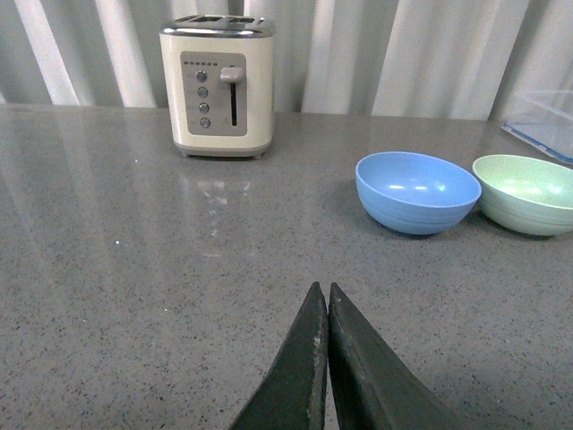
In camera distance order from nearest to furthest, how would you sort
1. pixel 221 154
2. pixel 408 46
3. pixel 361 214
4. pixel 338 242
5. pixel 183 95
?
pixel 338 242 → pixel 361 214 → pixel 183 95 → pixel 221 154 → pixel 408 46

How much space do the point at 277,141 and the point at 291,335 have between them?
1.889ft

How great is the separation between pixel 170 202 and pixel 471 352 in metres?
0.35

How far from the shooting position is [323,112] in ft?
2.55

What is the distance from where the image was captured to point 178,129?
1.676ft

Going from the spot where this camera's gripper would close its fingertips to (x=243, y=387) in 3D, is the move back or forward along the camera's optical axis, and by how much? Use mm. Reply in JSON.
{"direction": "forward", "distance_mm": 134}

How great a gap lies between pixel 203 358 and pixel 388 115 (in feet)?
2.24

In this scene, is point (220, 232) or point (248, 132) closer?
point (220, 232)

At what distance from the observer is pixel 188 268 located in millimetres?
334

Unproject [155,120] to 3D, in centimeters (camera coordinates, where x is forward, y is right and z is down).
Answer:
(70.4, -25.9, -19.7)

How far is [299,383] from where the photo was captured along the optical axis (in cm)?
6.4

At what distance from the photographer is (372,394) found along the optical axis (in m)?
0.06

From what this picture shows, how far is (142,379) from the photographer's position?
9.33 inches

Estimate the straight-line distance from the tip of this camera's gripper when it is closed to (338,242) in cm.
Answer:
27.9

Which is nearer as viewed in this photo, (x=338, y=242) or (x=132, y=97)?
(x=338, y=242)

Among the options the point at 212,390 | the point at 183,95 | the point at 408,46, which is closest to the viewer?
the point at 212,390

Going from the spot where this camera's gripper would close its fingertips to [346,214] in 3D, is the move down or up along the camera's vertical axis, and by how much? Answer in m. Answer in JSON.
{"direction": "up", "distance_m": 0.028}

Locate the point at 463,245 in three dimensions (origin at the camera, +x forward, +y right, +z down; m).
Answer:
(0.382, 0.190, 0.027)

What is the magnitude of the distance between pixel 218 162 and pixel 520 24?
25.14 inches

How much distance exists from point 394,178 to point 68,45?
2.268 ft

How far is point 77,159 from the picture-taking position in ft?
1.75

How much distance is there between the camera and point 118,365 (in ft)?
0.81

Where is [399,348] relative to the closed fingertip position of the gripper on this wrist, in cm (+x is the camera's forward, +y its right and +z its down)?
(16.5, 7.6, 7.5)

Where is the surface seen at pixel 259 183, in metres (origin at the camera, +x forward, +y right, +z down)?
(0.485, -0.037, -0.050)

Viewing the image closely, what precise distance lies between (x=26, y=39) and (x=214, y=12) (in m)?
0.39

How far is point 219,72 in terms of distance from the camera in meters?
0.47

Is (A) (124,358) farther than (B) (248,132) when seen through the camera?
No
